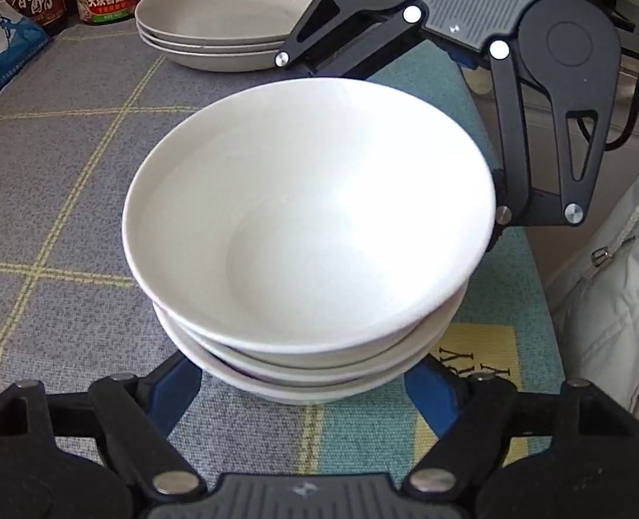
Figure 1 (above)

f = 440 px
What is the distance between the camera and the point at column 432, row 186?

14.2 centimetres from the camera.

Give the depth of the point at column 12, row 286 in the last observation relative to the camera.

Depth: 19.5 centimetres.

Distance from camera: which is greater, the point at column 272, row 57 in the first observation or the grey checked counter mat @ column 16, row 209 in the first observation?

I'd go with the point at column 272, row 57 in the first observation.

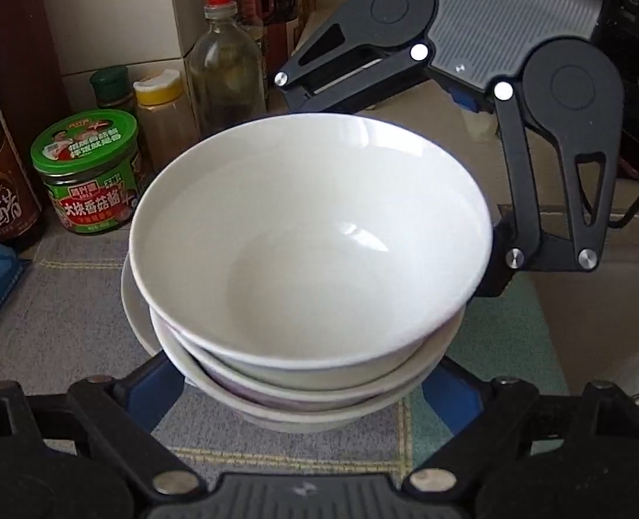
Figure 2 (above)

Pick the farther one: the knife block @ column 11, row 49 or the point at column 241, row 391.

The farther one is the knife block @ column 11, row 49.

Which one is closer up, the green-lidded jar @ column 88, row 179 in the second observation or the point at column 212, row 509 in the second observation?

Closer: the point at column 212, row 509 in the second observation

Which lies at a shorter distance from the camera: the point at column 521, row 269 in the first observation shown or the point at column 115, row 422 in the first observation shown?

The point at column 115, row 422 in the first observation shown, by the look of it.

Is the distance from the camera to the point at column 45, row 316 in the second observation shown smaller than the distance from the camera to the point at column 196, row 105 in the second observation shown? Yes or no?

Yes.

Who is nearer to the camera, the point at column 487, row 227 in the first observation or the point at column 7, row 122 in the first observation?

Pretty sure it's the point at column 487, row 227 in the first observation.

